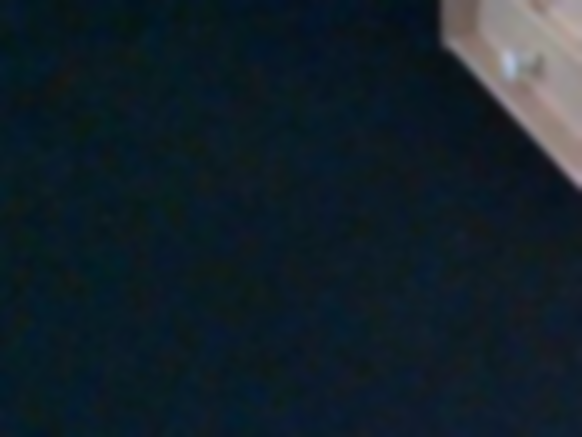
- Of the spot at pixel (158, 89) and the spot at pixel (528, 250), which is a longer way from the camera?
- the spot at pixel (158, 89)
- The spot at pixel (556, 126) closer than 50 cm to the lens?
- yes
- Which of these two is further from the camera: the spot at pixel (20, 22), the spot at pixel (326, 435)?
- the spot at pixel (20, 22)
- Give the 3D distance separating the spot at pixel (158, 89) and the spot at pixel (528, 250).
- 17.6 cm
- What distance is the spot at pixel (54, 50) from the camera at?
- 40.8 cm
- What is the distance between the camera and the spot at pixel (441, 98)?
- 36.3 cm
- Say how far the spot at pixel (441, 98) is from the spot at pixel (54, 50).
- 17.3 cm
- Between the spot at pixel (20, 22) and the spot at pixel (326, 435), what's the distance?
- 26.7 cm
